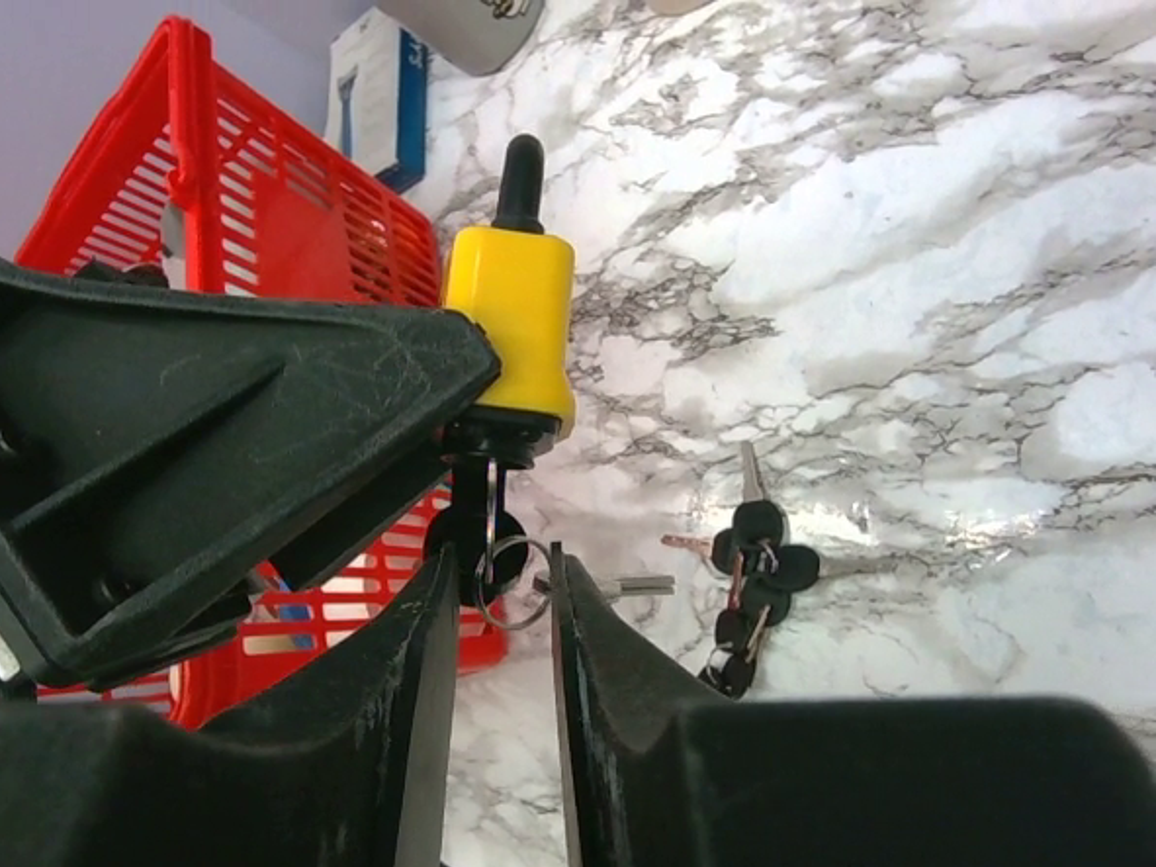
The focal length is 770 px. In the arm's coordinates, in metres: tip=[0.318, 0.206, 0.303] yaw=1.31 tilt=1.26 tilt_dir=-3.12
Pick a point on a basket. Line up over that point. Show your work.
Basket: at (284, 220)
Going straight down, the gripper lands at: (521, 578)
Gap right in the picture ≈ -0.297 m
Gap up in the picture ≈ 0.272 m
Picture right, in the arm's axes = (cos(yaw), sin(yaw)) = (cos(1.31), sin(1.31)) = (0.258, 0.966)
Picture up, in the arm's axes = (-sin(yaw), cos(yaw)) = (-0.966, 0.258)
Move = gap right × picture right + gap up × picture up = -0.297 × (0.258, 0.966) + 0.272 × (-0.966, 0.258) = (-0.339, -0.217) m
Target = tip + move = (0.318, 0.206) + (-0.339, -0.217) = (-0.021, -0.011) m
Length of the move = √((-0.339)² + (-0.217)²) = 0.403 m
Lined up before moving (within 0.02 m)? 0.403 ≥ 0.02, so no
